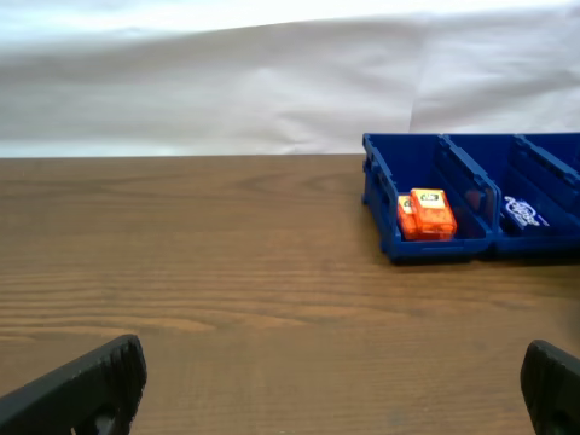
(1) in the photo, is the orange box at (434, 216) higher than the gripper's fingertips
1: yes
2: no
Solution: 1
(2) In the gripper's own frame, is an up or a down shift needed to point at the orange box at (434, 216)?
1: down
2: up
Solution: 1
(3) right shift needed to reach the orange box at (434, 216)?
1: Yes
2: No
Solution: 1
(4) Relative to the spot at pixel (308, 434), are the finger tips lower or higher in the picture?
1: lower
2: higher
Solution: 2
